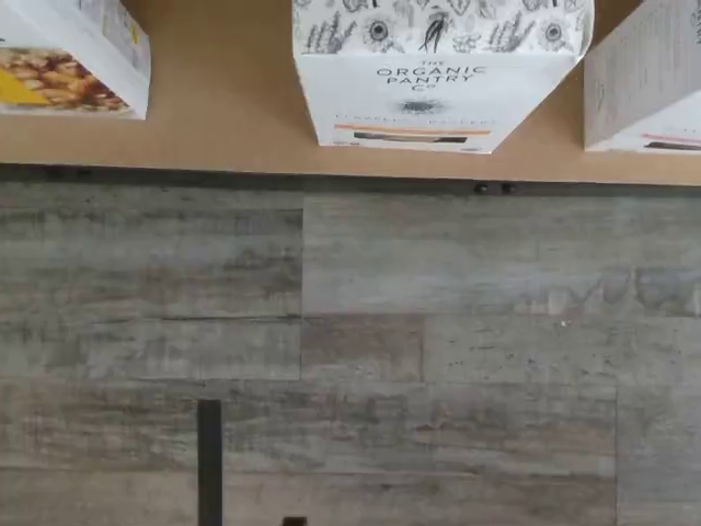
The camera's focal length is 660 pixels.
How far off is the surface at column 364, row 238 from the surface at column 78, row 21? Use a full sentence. The estimated distance from the surface at column 364, row 238 to the surface at column 78, row 21 is 25.9 centimetres.
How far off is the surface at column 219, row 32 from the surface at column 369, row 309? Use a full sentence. The estimated distance from the surface at column 219, row 32 to the surface at column 369, row 309 is 23.0 centimetres.
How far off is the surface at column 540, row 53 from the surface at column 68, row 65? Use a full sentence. The estimated distance from the surface at column 540, row 53 to the surface at column 68, row 65 is 23.7 centimetres.
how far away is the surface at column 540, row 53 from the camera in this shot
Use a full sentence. Measured from the camera, the surface at column 540, row 53 is 27.3 centimetres away.
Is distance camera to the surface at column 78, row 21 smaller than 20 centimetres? No
